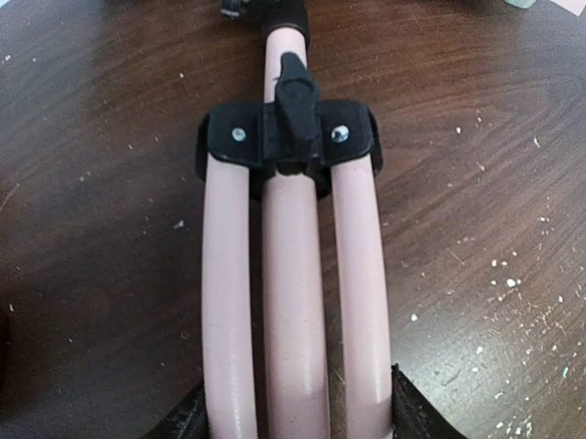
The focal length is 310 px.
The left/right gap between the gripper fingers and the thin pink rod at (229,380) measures 1.9 cm to the left.
